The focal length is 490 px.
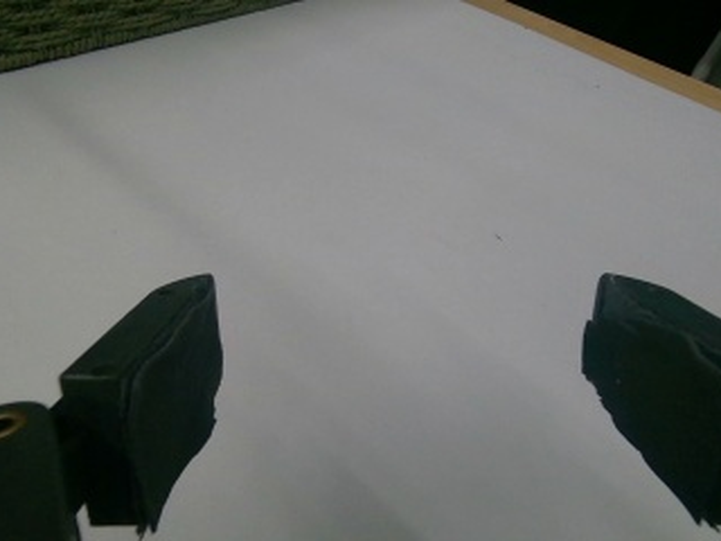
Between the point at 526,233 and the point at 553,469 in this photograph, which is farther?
the point at 526,233

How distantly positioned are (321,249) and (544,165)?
0.139m

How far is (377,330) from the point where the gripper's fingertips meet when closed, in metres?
0.069

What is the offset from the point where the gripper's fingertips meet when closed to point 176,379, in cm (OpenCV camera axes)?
(-3.6, 1.0, -3.9)

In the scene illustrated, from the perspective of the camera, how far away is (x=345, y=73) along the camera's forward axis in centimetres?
30.7

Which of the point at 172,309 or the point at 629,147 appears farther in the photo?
the point at 629,147

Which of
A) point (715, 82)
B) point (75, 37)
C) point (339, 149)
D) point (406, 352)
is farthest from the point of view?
point (715, 82)

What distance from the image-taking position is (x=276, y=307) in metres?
0.182

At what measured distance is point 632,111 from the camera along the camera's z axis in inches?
12.52

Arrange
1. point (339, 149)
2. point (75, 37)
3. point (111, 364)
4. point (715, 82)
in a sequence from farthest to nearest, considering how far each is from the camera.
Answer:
point (715, 82) > point (75, 37) > point (339, 149) > point (111, 364)

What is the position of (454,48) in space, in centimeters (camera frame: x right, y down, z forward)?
(6.7, -16.0, 35.2)

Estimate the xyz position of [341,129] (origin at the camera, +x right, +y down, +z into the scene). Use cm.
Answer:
(-1.0, -7.6, 26.5)

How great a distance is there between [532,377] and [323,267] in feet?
0.292

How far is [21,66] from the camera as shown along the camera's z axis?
0.271 meters

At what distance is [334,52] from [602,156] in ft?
0.592

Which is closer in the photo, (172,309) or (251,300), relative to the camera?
(172,309)

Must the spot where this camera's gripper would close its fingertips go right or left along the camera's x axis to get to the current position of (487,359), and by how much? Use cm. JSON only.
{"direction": "right", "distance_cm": 3.7}

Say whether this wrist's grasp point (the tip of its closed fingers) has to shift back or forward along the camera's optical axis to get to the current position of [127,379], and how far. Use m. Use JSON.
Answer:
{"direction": "back", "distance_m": 0.051}

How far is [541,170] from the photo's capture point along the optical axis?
261mm

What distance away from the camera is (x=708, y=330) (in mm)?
72

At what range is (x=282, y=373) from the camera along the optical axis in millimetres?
164

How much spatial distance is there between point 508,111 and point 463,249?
5.12 inches

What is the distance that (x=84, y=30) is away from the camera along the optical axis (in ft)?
0.923

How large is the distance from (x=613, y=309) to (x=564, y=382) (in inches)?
3.88

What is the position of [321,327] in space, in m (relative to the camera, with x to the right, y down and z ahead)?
(-0.014, 0.021, 0.178)

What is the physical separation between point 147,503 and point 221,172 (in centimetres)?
18.5

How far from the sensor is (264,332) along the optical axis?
17.4 centimetres
